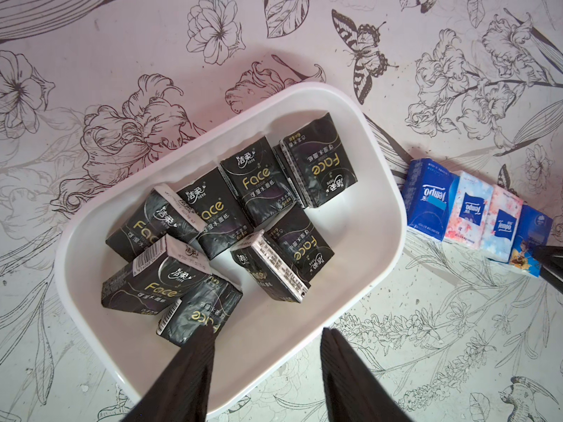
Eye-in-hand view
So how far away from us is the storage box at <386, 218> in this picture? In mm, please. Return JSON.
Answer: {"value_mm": 219}
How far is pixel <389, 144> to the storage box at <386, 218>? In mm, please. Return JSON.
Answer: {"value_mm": 102}
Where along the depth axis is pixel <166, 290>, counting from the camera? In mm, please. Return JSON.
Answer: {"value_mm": 173}
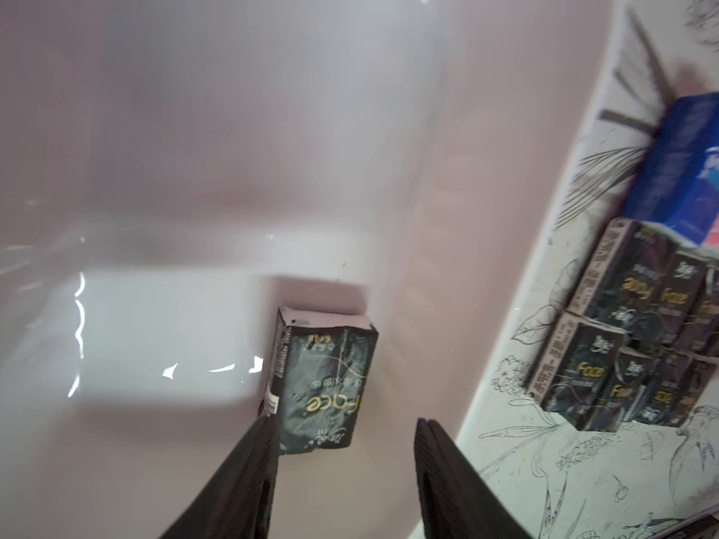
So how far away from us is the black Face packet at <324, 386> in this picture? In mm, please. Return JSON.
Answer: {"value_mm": 139}
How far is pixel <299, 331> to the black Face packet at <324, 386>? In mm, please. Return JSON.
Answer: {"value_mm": 29}
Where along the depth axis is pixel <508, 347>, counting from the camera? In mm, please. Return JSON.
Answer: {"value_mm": 214}
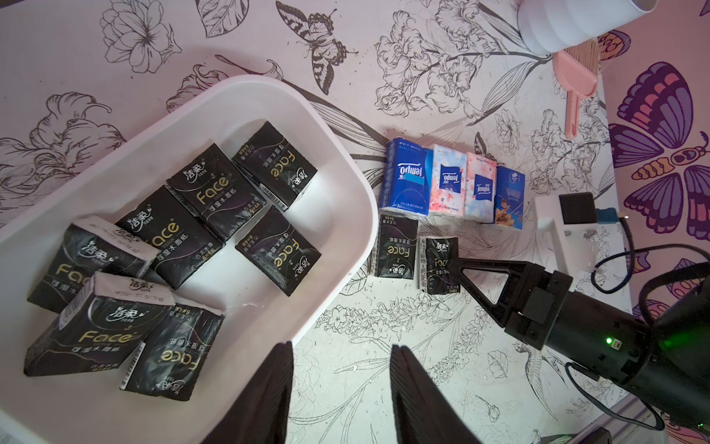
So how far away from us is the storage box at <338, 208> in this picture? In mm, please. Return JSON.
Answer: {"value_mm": 254}
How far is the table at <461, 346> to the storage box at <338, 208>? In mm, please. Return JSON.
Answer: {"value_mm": 237}
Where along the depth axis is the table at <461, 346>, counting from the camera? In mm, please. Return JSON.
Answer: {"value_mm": 319}
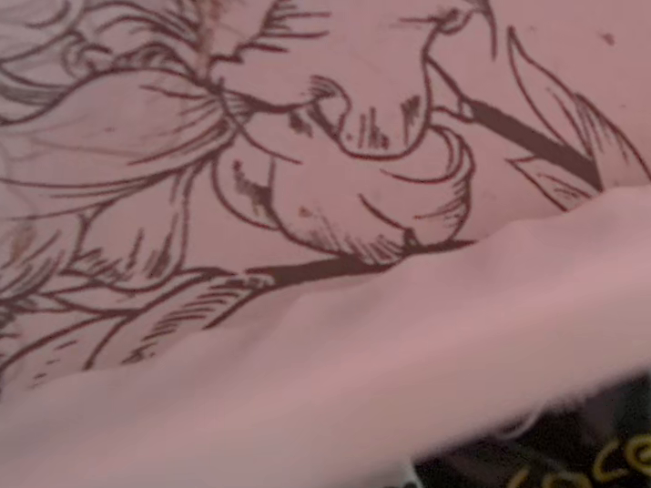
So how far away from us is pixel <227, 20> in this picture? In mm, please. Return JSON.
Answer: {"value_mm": 94}
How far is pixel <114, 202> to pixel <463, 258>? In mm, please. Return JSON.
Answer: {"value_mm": 50}
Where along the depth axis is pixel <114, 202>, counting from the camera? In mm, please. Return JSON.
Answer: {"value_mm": 100}
